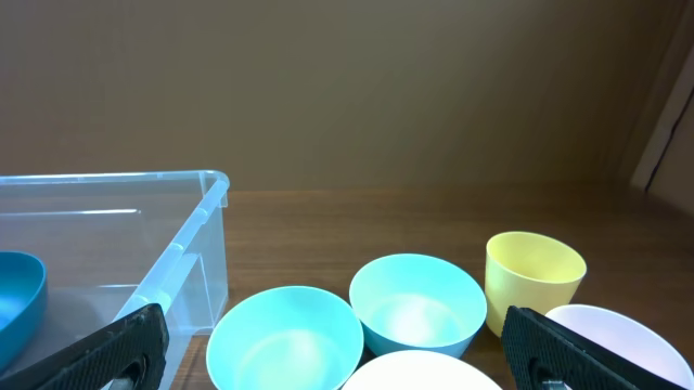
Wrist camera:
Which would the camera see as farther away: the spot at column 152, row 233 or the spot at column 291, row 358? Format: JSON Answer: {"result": "spot at column 152, row 233"}
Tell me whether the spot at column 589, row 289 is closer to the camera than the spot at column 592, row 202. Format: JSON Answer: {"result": true}
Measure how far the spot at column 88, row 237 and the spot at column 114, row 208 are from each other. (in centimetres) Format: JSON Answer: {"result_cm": 5.0}
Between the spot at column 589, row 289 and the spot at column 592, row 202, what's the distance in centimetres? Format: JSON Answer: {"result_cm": 26.3}
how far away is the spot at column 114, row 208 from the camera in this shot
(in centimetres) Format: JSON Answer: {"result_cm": 35.0}
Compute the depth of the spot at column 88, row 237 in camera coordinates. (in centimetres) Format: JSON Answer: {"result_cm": 36.3}
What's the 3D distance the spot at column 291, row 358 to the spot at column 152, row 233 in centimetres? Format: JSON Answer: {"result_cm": 19.1}
